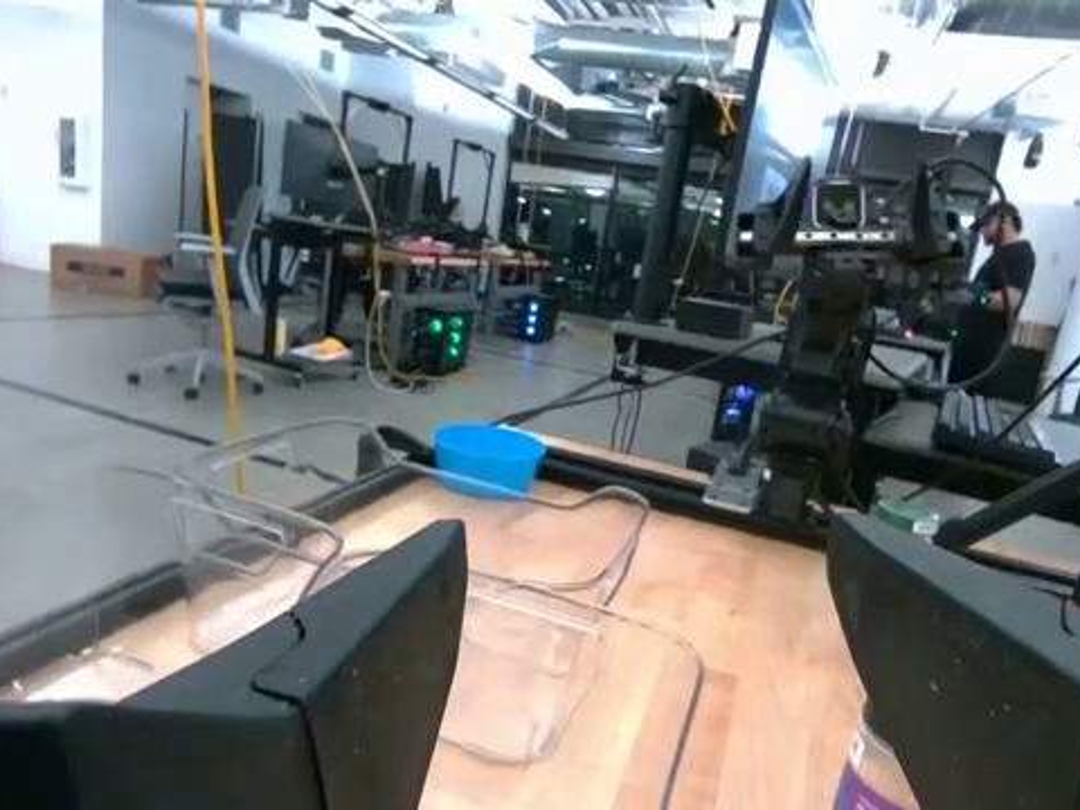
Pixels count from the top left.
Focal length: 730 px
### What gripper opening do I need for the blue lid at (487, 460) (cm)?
Close to 10 cm.

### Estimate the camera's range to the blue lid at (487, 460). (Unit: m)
0.72 m or so.

